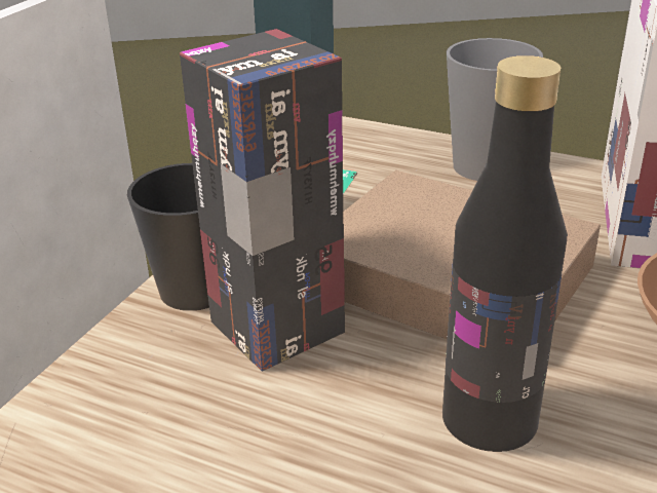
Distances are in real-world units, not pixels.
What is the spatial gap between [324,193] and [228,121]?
8.4cm

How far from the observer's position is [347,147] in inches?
34.26

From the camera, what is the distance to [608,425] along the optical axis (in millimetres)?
525

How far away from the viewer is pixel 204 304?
63.4cm

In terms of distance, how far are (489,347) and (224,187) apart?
0.188 metres

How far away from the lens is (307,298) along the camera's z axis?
0.569 meters

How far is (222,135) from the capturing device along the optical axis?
0.501m

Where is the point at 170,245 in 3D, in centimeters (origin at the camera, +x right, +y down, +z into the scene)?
(-11.2, 0.0, 59.5)

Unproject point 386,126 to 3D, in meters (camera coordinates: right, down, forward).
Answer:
(0.063, -0.129, 0.911)

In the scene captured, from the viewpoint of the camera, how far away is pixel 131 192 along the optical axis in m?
0.609

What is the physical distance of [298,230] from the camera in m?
0.537

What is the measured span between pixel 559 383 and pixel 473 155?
0.289m

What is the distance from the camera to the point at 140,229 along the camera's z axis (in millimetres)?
604

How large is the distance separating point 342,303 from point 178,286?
0.124 meters

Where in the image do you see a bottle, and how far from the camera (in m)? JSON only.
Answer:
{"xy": [506, 269], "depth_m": 0.439}
